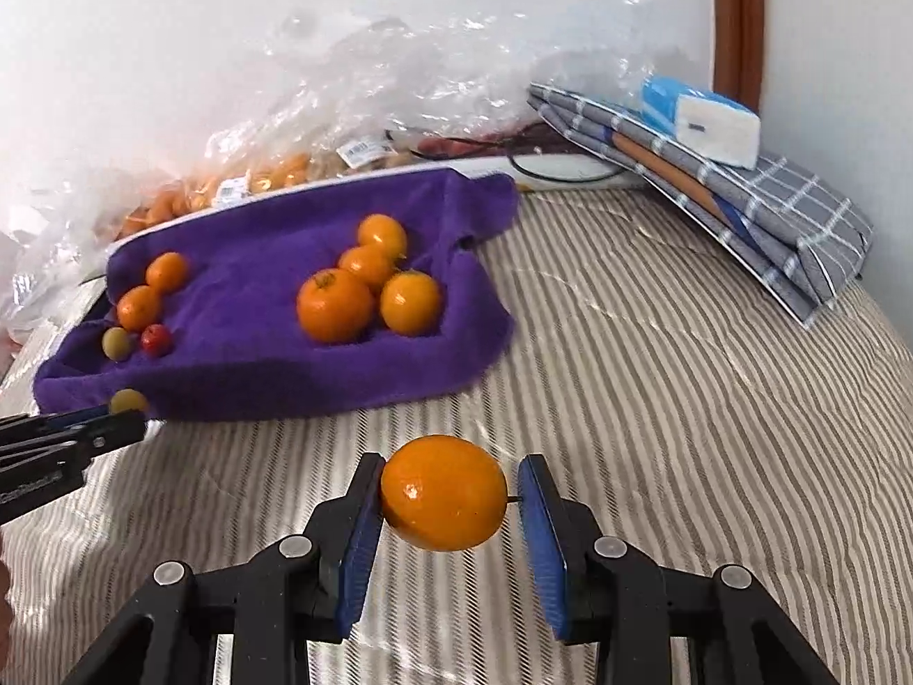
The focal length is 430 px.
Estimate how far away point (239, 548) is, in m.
0.168
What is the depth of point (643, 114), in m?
0.400
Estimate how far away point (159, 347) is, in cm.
25.9
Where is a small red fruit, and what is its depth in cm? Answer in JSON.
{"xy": [156, 339], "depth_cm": 25.7}
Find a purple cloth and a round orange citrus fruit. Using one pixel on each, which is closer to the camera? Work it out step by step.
Purple cloth: at (241, 362), depth: about 20.0 cm
Round orange citrus fruit: at (411, 302), depth: about 22.0 cm
Compare the depths: 20.0 < 22.0
Answer: purple cloth
